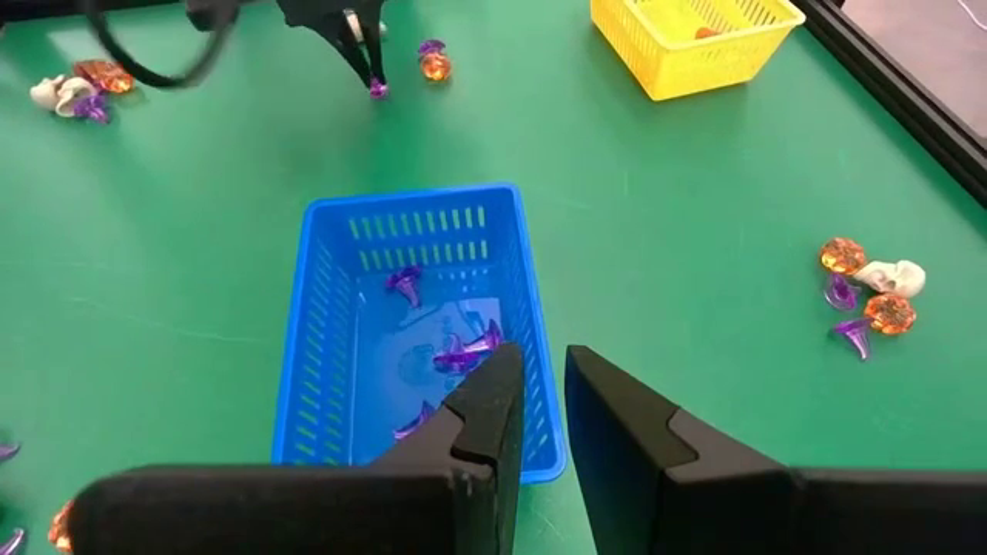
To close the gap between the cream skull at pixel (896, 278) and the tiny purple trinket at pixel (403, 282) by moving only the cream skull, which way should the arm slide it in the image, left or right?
Left
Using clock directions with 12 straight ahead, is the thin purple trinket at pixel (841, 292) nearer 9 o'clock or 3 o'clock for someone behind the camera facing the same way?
3 o'clock
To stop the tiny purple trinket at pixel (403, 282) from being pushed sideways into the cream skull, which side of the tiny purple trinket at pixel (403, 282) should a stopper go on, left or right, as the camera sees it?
Right
